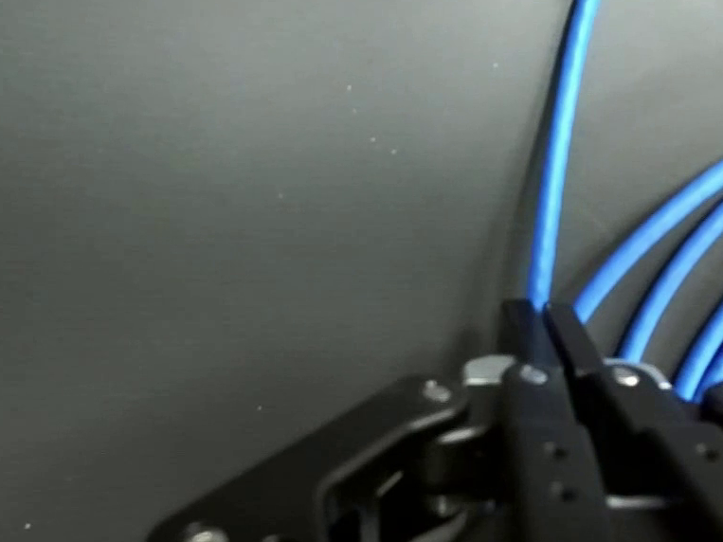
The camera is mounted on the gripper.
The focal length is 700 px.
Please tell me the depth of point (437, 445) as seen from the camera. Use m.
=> I'd estimate 0.116 metres.
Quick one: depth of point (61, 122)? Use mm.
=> Around 183 millimetres.
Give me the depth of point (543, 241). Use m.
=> 0.171 metres from the camera.
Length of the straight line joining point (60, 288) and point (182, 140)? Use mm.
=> Looks like 49 millimetres.
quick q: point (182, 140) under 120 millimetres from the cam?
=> no
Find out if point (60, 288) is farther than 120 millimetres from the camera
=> yes
